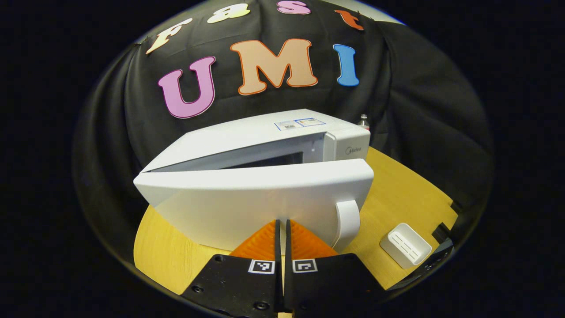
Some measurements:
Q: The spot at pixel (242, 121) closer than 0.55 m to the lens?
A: yes
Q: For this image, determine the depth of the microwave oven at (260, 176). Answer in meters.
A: 0.120 m
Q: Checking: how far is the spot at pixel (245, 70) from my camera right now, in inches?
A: 17.3 in
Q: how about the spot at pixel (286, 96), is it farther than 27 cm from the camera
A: yes
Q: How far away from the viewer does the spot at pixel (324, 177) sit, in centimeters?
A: 11.5 cm
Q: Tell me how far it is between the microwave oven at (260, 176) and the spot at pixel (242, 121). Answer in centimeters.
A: 24.9 cm
